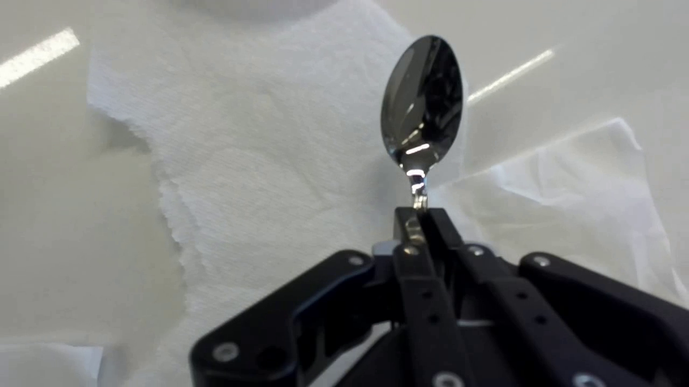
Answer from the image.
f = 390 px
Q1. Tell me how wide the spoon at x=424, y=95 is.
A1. 3.3 centimeters.

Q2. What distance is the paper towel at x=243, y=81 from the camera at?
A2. 19.8 centimeters.

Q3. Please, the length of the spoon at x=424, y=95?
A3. 5.7 centimeters.

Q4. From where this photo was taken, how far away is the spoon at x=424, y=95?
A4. 15.9 centimeters.

